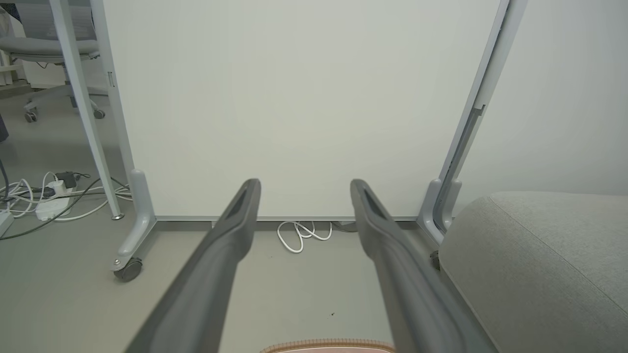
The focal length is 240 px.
the surface at (386,123) z distance from camera:
28.1 inches
estimated 3D distance, the surface at (408,60) to the surface at (300,138):
14.2 inches
the surface at (348,120) depth from viewpoint:
27.4 inches
